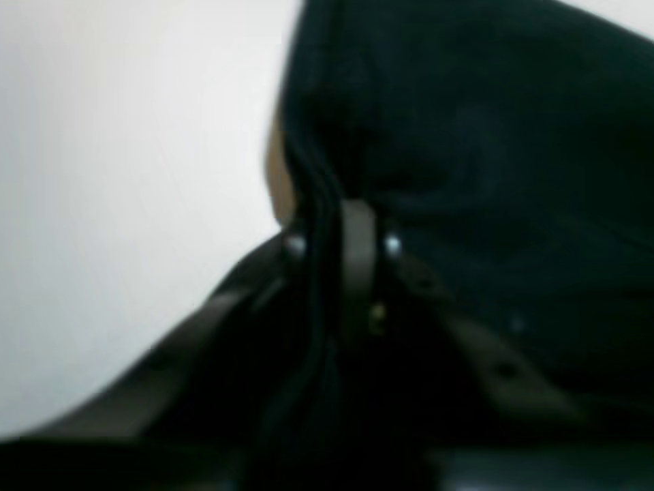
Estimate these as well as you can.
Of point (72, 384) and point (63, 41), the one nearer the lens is point (72, 384).
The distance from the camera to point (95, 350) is 0.117 m.
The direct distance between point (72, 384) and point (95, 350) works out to 0.012 m.
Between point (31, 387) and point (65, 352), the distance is 0.013 m.
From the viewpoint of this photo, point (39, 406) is 0.112 m away.
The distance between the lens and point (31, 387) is 0.113 m.
